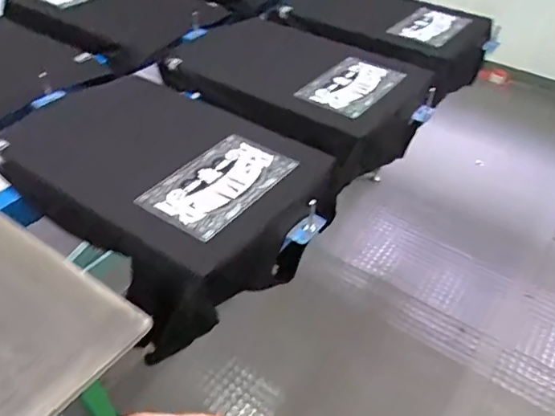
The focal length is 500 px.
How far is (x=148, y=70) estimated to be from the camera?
3.968ft

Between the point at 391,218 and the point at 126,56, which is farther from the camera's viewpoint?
the point at 391,218

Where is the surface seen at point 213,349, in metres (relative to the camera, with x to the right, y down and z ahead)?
(-0.257, 0.567, 2.011)

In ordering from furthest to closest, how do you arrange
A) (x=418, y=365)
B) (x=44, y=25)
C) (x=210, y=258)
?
1. (x=418, y=365)
2. (x=44, y=25)
3. (x=210, y=258)

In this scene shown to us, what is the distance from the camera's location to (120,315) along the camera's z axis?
28.39 inches

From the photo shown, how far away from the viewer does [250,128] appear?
3.563 feet

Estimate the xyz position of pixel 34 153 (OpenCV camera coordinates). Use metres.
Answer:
(-0.443, -0.099, 0.919)

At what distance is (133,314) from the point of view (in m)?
0.721

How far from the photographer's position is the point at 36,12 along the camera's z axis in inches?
55.97

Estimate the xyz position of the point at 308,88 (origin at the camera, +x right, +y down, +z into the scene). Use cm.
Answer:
(7.0, -27.2, 114.7)

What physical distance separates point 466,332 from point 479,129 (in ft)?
2.664

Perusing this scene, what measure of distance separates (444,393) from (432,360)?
0.442 ft

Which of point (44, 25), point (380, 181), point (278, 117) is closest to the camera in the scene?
point (278, 117)

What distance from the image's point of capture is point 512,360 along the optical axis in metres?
1.631

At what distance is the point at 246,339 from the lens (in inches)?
77.91

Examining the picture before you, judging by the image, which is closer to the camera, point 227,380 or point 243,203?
point 243,203

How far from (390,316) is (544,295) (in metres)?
0.561

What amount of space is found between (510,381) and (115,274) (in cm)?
128.5

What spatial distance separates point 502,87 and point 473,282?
3.776 ft

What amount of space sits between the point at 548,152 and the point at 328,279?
3.872 feet

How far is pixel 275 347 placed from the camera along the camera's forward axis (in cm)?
194.7

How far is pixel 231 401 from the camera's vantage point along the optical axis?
147.1 cm

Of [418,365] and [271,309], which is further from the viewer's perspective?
[271,309]
